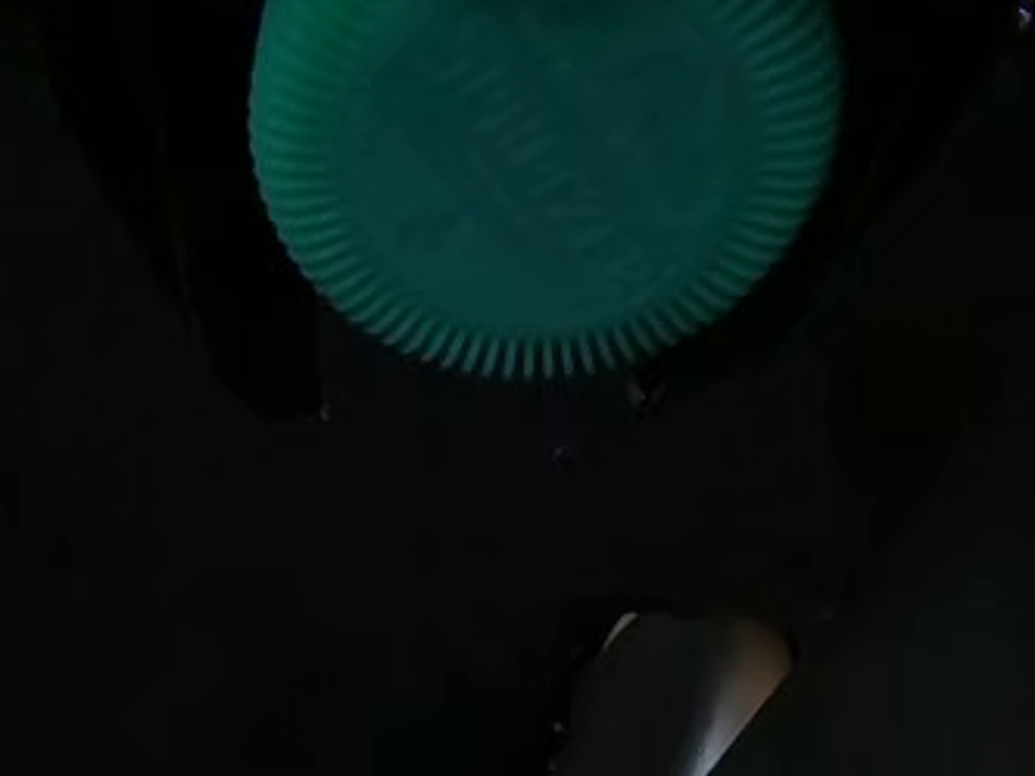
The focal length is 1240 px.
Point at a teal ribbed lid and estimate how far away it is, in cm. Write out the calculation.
Pixel: (547, 82)
Opposite edges: (257, 74), (837, 74)
Size in the image = 837 - 257 = 580 px
True size: about 3.1 cm
Distance from the camera = focal length * true size / size in the image = 1240 * 3.1 / 580 = 6.6 cm
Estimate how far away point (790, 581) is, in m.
0.613
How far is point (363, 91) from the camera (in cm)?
6.6
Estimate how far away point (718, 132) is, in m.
0.067
